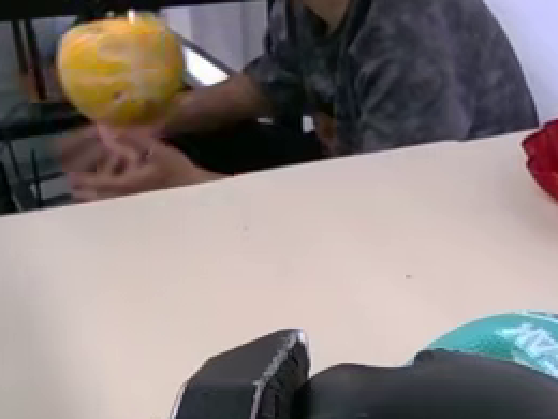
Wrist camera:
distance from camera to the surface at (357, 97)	114.5 centimeters.
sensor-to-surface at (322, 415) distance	8.1 centimeters.
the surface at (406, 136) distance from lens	105.1 centimeters.
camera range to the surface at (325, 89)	131.8 centimeters.
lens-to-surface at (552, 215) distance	76.7 centimeters.
